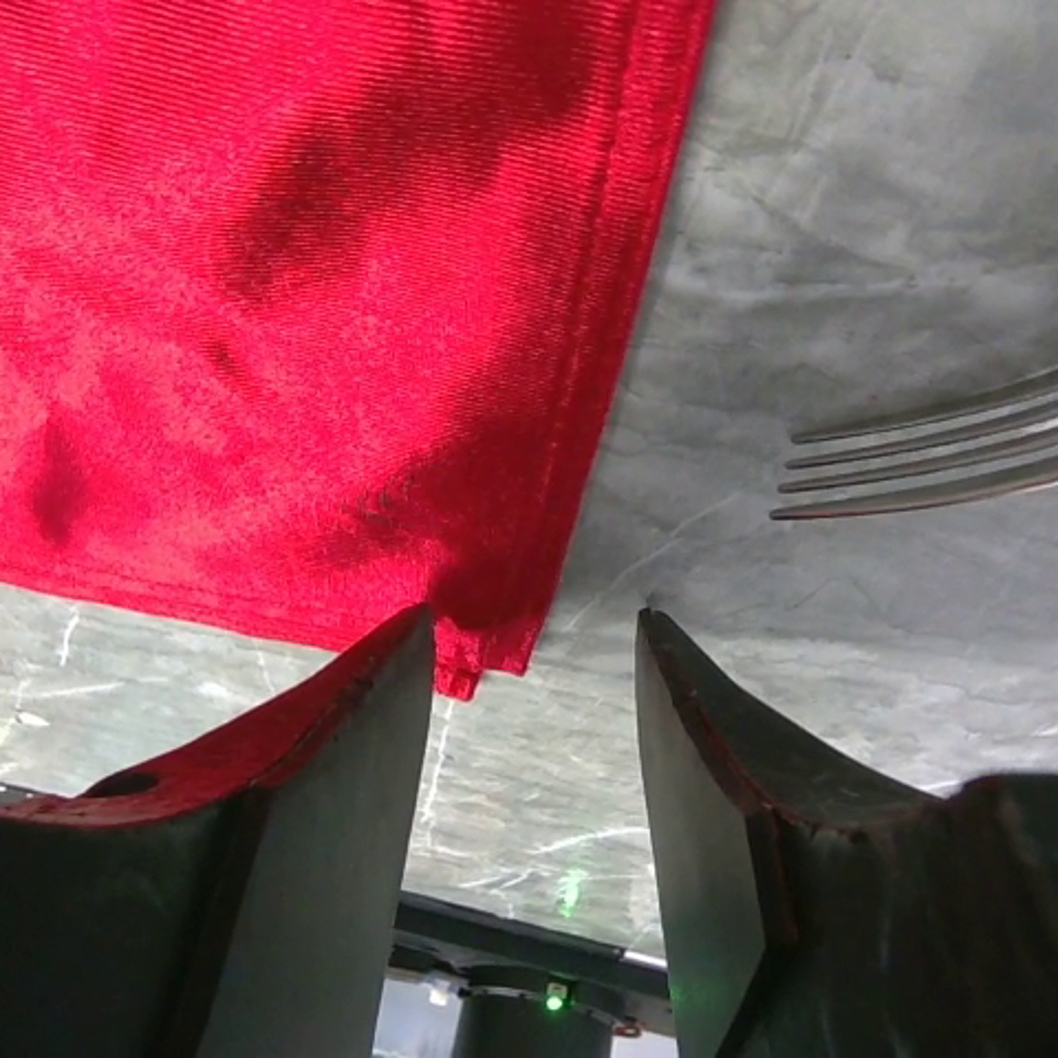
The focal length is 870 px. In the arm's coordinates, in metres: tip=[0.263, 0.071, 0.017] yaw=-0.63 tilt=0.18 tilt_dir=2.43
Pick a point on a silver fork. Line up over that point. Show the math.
Silver fork: at (1056, 428)
Where the gripper would land: (536, 609)
Gap right in the picture ≈ 0.061 m
Gap up in the picture ≈ 0.061 m
Picture right, in the arm's axes = (cos(yaw), sin(yaw)) = (cos(-0.63), sin(-0.63)) = (0.808, -0.589)
Picture up, in the arm's axes = (-sin(yaw), cos(yaw)) = (0.589, 0.808)
Move = gap right * picture right + gap up * picture up = 0.061 * (0.808, -0.589) + 0.061 * (0.589, 0.808) = (0.085, 0.013) m
Target = tip + move = (0.263, 0.071) + (0.085, 0.013) = (0.348, 0.084) m
Length of the move = sqrt(0.085^2 + 0.013^2) = 0.086 m
Lined up before moving (within 0.02 m)? 0.086 >= 0.02, so no
